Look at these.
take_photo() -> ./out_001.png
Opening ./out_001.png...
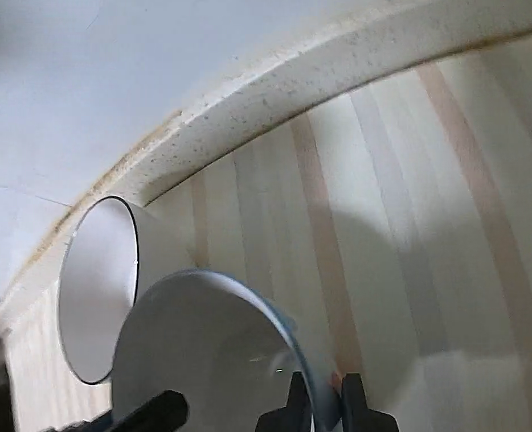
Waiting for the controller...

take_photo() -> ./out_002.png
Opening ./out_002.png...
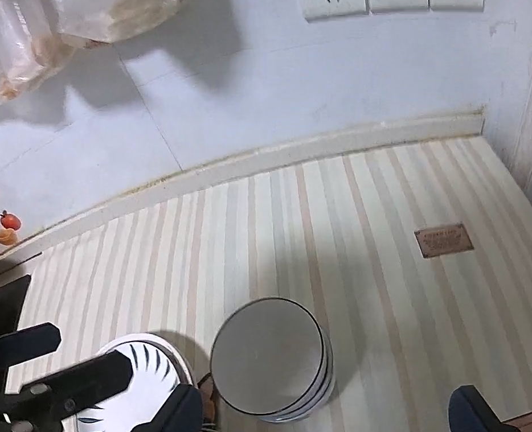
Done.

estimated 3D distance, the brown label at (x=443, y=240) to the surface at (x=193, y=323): 35.5 centimeters
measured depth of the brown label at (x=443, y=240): 42.7 centimeters
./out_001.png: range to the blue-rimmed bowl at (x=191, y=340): 16.1 centimeters
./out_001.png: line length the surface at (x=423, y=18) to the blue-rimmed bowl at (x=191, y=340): 19.8 centimeters
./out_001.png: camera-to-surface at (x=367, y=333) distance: 14.4 centimeters
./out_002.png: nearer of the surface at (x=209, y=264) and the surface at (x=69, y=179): the surface at (x=209, y=264)
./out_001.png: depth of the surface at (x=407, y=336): 13.3 centimeters
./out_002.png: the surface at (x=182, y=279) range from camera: 51.2 centimeters
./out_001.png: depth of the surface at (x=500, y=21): 14.0 centimeters
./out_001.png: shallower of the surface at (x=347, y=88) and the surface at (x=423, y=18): the surface at (x=423, y=18)
